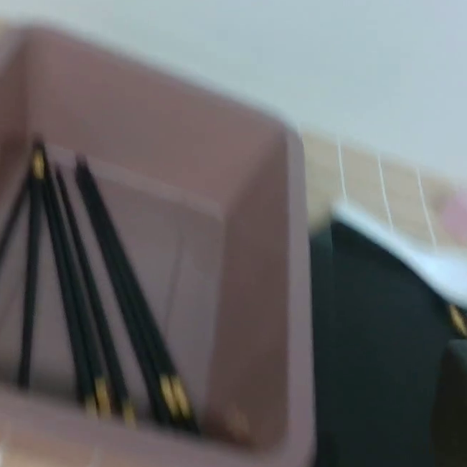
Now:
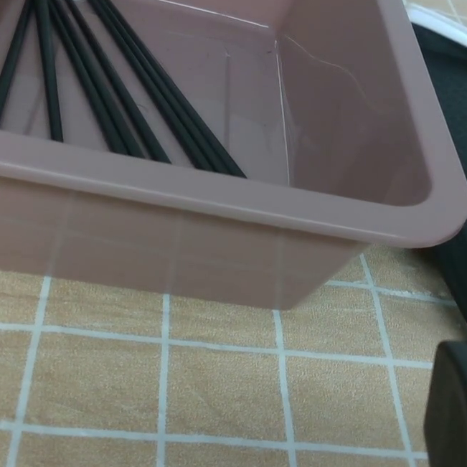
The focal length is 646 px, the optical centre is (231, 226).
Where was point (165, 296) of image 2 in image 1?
out of view
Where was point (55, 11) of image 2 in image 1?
[48, 194]
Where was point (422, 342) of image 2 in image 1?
out of view
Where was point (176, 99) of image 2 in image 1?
[131, 286]
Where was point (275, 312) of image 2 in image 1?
out of view
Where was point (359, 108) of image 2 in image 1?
[263, 332]
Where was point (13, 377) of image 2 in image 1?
out of view
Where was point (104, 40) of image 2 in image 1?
[83, 222]
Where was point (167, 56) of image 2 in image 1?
[132, 240]
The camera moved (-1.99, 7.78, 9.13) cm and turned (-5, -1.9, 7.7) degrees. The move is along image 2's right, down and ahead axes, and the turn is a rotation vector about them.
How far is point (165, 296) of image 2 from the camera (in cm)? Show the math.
Match in image 1: out of view, so can't triangulate
Estimated depth ≈ 25.9 cm
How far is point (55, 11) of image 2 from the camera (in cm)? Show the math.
Match in image 1: (48, 194)
Lens distortion: small
Corrected for the turn = (48, 194) rotated by (5, 1.9, -7.7) degrees = (63, 161)
Disparity in y = 161 - 11 = 150 px
Pixels from centre = 161 - 226 = -65 px
Depth = (focal length * move down - pixels from centre * move ahead) / disparity = (646 * 7.78 - (-65) * 9.13) / 150 = (5025.88 - (-593.45)) / 150 = 5619.33 / 150 = 37.5 cm
